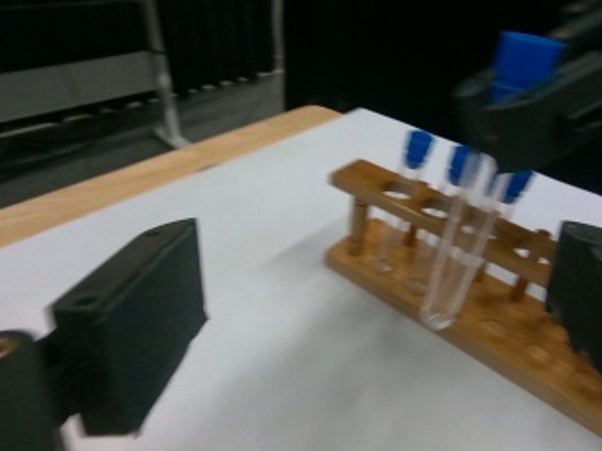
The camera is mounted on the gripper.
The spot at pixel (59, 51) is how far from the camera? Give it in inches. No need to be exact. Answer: 71 in
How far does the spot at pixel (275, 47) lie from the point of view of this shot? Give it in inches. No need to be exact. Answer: 102 in
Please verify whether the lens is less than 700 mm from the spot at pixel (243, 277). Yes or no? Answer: Yes
